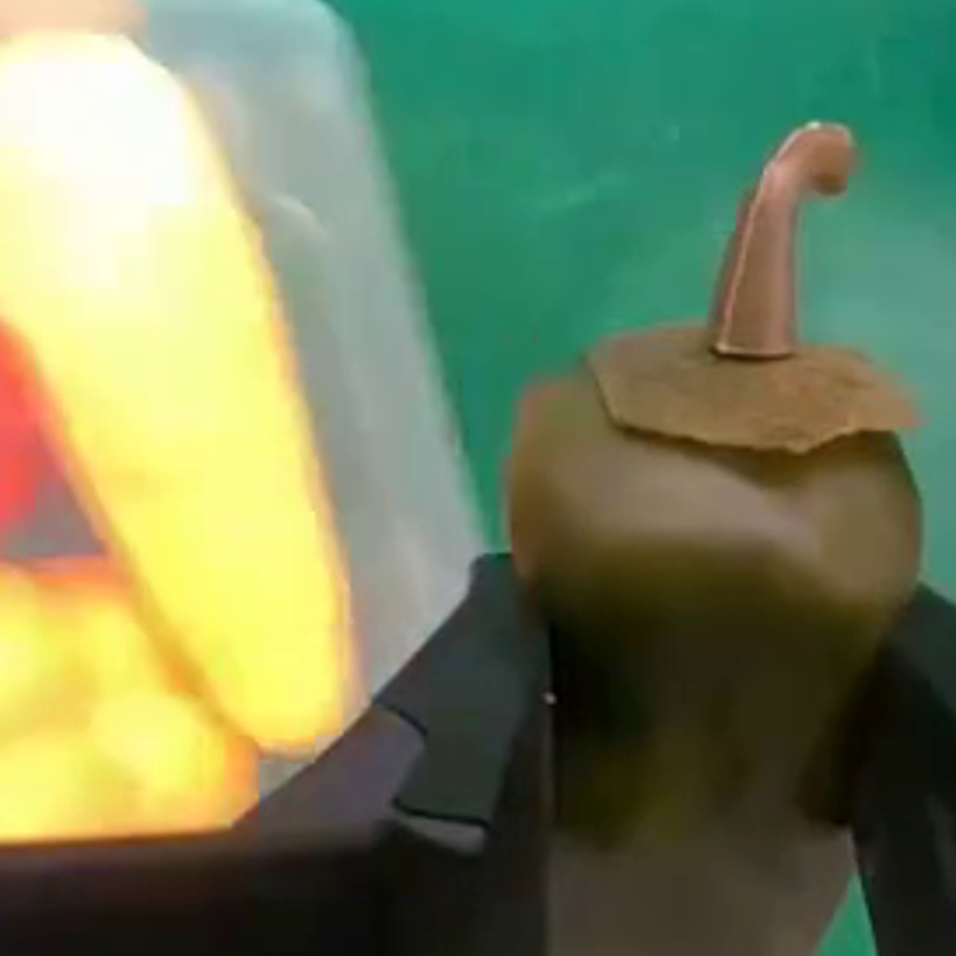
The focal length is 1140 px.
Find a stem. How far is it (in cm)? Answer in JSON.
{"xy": [817, 155], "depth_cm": 10.0}
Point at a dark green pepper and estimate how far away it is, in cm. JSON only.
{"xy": [716, 506], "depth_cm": 8.5}
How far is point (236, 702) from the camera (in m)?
0.184
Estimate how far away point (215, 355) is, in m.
0.177
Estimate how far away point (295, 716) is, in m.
0.187
